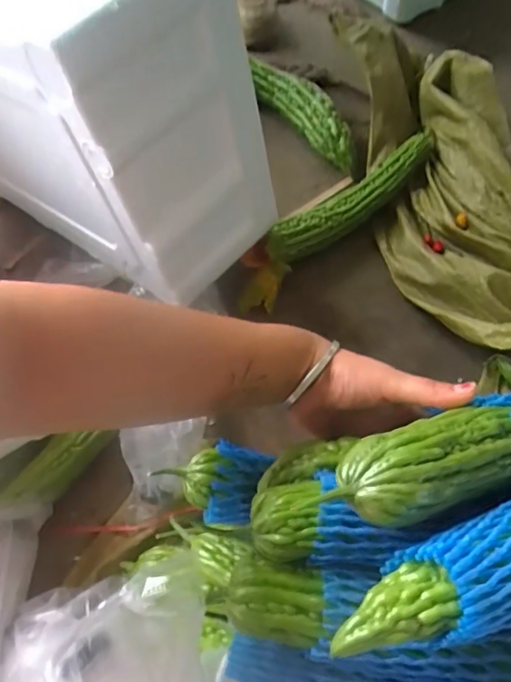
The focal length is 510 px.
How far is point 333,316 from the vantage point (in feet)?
1.906

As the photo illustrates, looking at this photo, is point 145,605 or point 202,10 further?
point 202,10

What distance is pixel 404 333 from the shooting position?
1.882ft

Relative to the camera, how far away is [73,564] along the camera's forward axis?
0.459 metres

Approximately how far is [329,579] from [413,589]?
0.235ft

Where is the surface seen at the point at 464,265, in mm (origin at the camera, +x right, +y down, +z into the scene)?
(220, -80, 534)

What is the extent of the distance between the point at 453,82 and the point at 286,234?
29.2 centimetres

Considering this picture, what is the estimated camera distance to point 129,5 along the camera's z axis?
303mm

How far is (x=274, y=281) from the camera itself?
57.1 centimetres

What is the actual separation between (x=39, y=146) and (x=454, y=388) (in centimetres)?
38.7

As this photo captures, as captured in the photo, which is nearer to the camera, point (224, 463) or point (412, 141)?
point (224, 463)

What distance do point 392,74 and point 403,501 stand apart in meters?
0.566

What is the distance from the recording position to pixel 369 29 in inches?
25.82

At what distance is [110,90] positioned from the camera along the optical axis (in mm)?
326

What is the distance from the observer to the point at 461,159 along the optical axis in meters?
0.596

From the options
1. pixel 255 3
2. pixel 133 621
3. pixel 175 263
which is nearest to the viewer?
pixel 133 621

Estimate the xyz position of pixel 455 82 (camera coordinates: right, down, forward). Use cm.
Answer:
(24.5, -31.6, 62.1)

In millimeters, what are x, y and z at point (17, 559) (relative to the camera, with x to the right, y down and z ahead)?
(-195, 179, 416)

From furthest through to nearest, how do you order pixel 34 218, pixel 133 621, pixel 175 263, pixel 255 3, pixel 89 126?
pixel 255 3 → pixel 34 218 → pixel 175 263 → pixel 89 126 → pixel 133 621

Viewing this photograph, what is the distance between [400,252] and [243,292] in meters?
0.188

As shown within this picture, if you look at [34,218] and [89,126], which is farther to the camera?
[34,218]

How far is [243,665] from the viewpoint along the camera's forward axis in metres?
0.335

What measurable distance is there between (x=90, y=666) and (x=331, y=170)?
23.07 inches
